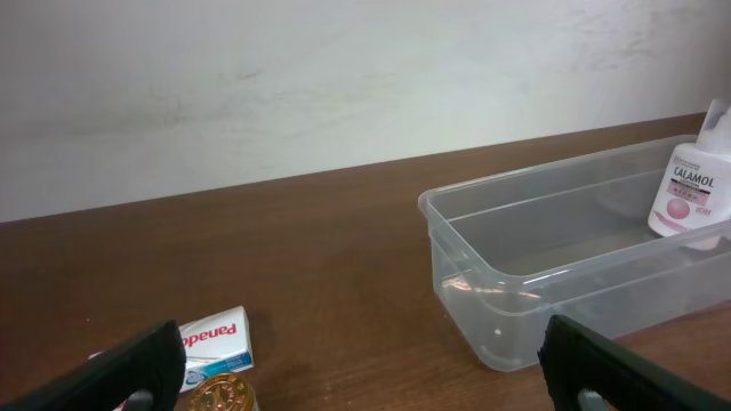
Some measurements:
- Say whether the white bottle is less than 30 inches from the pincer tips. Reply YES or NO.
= YES
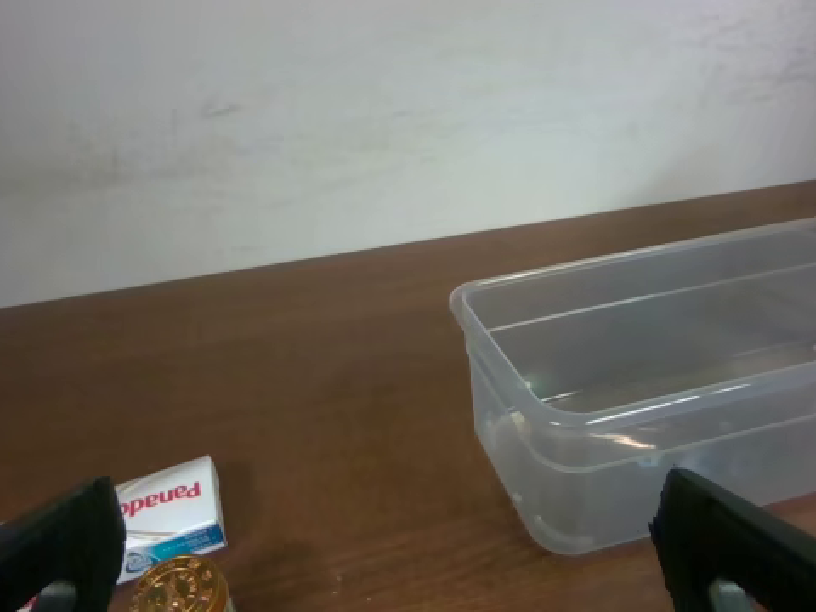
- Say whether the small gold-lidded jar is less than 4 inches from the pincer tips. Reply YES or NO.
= NO
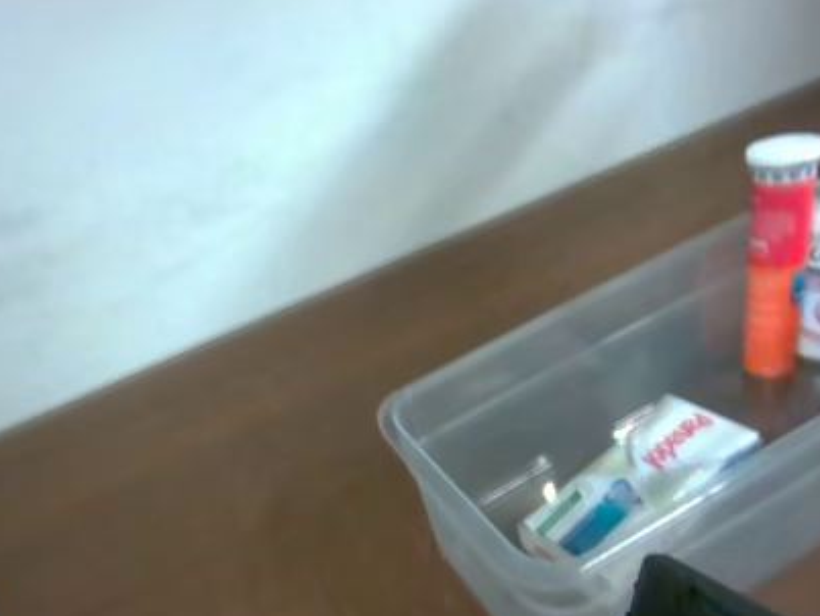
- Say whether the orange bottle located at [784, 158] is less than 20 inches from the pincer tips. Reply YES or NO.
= YES
